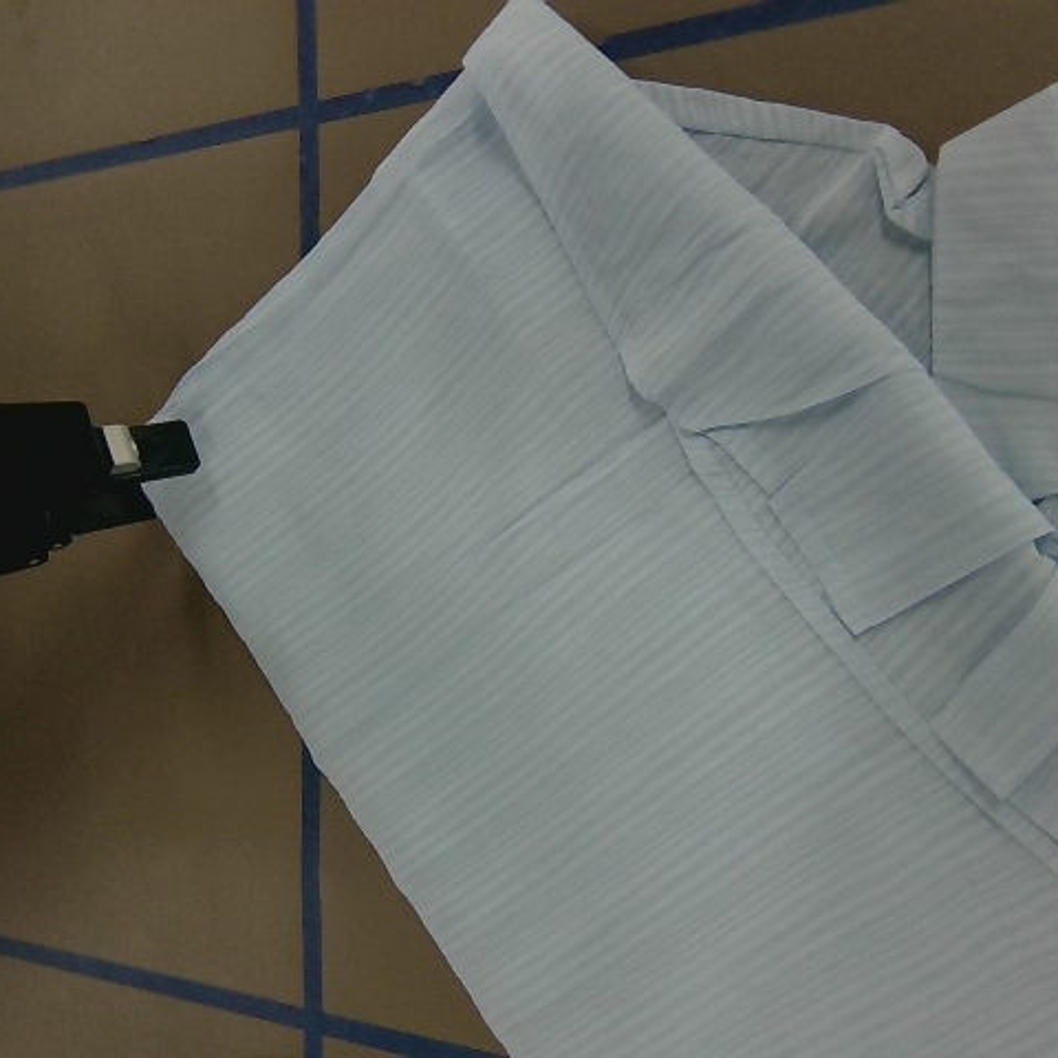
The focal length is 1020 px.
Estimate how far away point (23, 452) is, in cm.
36.7
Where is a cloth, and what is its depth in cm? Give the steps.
Position in the image: (688, 666)
Edge pixels: (408, 896), (977, 439)
Apparent span = √((977 − 408)² + (896 − 439)²) = 730 px
Actual span ≈ 27.4 cm
Distance = focal length × actual span ÷ apparent span = 1020 × 27.4 ÷ 730 = 38.3 cm
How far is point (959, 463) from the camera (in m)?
0.331
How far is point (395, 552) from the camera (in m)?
0.418
